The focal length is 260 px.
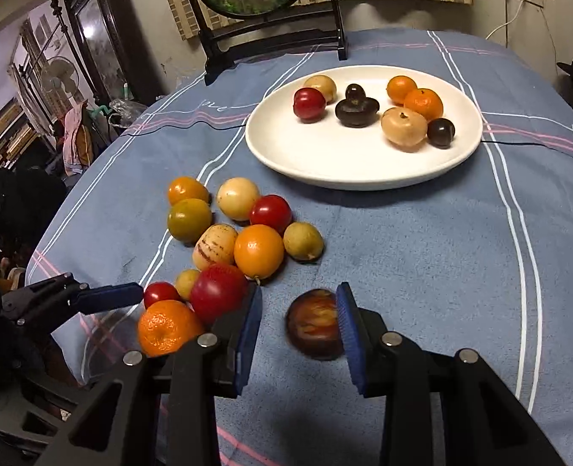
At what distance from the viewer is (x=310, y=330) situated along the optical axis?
0.136m

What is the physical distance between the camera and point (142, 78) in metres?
1.284

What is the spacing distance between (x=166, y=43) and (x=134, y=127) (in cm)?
125.2

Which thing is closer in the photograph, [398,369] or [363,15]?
[398,369]

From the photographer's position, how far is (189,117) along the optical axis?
0.412 metres

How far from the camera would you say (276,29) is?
997 millimetres

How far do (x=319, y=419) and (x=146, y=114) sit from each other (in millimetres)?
650

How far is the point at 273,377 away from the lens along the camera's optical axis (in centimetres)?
14.0

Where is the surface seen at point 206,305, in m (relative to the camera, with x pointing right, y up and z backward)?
(-0.049, -0.044, -0.149)

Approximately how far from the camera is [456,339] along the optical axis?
0.121m

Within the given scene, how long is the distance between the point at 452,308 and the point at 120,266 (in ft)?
0.983

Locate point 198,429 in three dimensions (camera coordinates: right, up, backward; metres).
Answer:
(-0.021, -0.046, -0.046)

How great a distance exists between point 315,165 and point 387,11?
1.101 m

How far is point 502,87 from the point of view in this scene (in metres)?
0.246

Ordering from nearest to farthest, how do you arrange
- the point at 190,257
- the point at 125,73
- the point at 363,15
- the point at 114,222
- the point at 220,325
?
the point at 220,325 < the point at 190,257 < the point at 114,222 < the point at 363,15 < the point at 125,73

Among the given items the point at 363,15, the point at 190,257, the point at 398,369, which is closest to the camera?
the point at 398,369

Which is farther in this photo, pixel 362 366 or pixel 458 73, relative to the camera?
pixel 458 73

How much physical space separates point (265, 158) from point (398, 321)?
165 millimetres

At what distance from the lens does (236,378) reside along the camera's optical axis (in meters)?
0.069

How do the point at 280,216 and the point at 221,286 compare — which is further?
the point at 280,216

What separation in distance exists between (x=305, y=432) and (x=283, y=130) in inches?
11.48

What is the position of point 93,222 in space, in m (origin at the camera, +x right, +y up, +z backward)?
(-0.295, 0.013, -0.316)

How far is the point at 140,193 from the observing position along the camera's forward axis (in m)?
0.312
